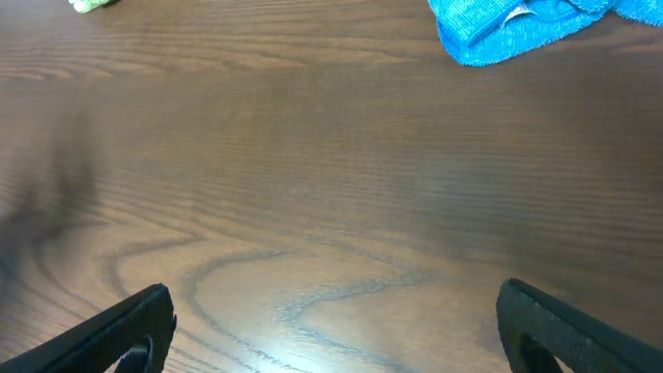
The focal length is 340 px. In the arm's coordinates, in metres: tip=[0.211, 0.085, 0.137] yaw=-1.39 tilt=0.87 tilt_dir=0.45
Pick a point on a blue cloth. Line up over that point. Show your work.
Blue cloth: at (484, 40)
Where the gripper would land: (393, 319)
Error right in the image ~ 0.087 m
Error up in the image ~ 0.203 m
Image right, in the arm's axes = (cos(yaw), sin(yaw)) = (cos(-1.39), sin(-1.39)) = (0.180, -0.984)
Image up, in the arm's axes = (-sin(yaw), cos(yaw)) = (0.984, 0.180)
Move = error right * image right + error up * image up = 0.087 * (0.180, -0.984) + 0.203 * (0.984, 0.180) = (0.215, -0.049) m
Goal = tip + move = (0.211, 0.085) + (0.215, -0.049) = (0.426, 0.036) m
Length of the move = sqrt(0.215**2 + (-0.049)**2) = 0.221 m
Lined up already (within 0.02 m)? 0.221 >= 0.02, so no
